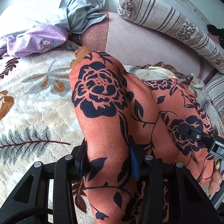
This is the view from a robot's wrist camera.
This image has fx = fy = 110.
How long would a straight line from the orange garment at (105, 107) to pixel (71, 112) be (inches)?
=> Best guess: 4.9 inches.
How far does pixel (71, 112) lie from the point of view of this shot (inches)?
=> Roughly 7.9 inches from the viewpoint.
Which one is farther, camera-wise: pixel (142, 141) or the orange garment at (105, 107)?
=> Pixel (142, 141) lies farther out.
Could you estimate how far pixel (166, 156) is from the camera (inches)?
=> Looks like 4.7 inches.
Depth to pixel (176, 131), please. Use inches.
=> Looks like 5.8 inches.
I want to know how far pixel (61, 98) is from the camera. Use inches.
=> Roughly 8.4 inches.
